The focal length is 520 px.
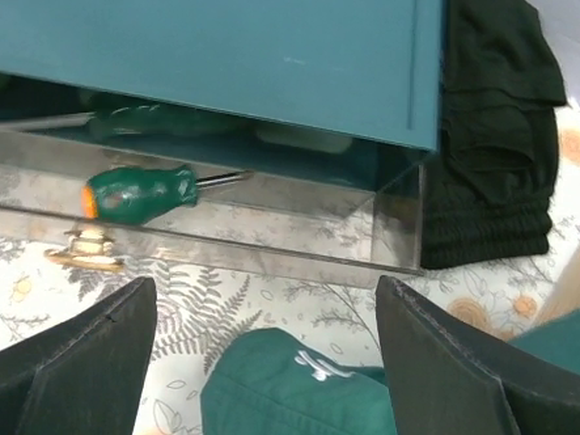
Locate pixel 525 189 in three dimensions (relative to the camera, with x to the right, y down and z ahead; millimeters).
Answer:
(182, -22, 404)

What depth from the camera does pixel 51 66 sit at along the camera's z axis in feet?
0.764

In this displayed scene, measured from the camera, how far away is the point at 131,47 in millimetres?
245

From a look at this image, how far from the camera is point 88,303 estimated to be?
361mm

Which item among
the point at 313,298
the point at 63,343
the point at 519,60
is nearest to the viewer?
the point at 63,343

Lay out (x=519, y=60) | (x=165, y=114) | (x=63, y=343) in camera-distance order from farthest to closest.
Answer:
(x=519, y=60), (x=165, y=114), (x=63, y=343)

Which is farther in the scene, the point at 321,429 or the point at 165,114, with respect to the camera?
the point at 165,114

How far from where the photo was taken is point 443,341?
0.314ft

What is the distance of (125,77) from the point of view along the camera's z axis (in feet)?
0.786

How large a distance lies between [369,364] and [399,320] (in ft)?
0.933

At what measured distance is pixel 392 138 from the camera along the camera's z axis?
25.9 centimetres

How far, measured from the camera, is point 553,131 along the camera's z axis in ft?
1.452

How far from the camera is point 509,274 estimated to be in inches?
17.15

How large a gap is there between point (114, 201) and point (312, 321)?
7.40 inches

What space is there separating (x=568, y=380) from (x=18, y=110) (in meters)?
0.314

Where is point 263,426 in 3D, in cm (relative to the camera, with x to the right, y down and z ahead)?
(-1.2, 9.5, 23.2)

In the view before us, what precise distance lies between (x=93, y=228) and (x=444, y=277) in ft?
0.934

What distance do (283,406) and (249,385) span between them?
28mm

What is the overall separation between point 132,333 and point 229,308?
260 millimetres

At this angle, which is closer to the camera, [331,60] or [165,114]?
[331,60]

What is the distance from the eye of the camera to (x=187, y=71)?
248 mm

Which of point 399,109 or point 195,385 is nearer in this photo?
point 399,109

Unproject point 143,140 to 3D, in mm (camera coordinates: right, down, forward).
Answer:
(-90, -47, 313)
